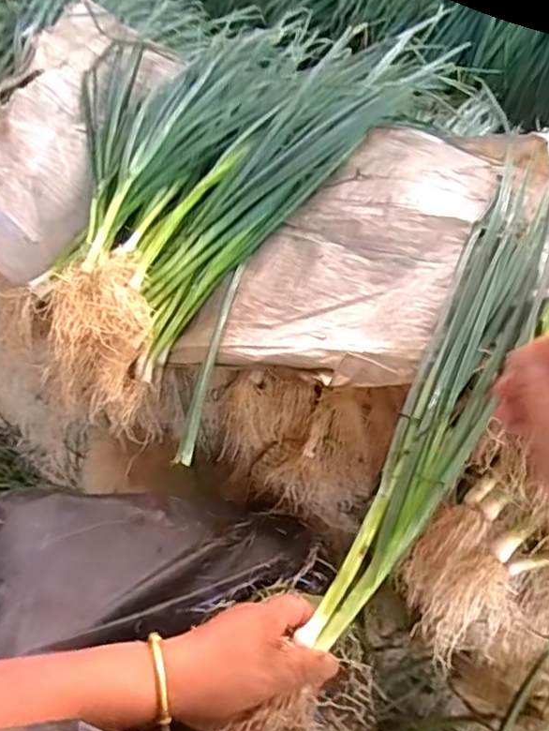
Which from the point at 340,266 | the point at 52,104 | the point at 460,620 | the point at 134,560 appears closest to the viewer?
the point at 460,620

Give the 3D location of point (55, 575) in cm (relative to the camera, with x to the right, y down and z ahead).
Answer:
(-21.3, 20.5, 57.4)

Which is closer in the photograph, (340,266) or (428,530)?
(428,530)

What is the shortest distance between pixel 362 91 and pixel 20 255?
1.660 feet

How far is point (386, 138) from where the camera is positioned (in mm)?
842

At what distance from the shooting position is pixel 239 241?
2.414 feet

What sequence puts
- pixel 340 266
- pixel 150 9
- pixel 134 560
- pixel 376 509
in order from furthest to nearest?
pixel 150 9, pixel 340 266, pixel 134 560, pixel 376 509

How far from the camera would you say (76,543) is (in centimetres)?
60.0

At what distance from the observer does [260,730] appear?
0.374 m

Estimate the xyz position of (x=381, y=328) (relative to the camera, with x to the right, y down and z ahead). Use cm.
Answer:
(11.2, -3.9, 61.3)

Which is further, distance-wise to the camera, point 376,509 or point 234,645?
point 376,509

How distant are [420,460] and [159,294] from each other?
0.382 meters

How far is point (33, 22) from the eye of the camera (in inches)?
36.28

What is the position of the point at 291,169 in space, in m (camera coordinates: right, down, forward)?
(0.023, -0.260, 0.776)

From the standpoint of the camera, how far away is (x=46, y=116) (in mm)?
777

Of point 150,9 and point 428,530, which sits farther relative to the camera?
point 150,9

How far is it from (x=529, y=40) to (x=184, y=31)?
673 mm

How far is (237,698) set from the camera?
0.368 meters

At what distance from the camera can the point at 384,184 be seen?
2.452 ft

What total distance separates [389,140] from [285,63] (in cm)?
27.3

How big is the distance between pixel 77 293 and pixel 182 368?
0.162 meters

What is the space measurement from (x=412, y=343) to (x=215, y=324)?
0.767 feet

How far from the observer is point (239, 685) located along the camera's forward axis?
1.201ft
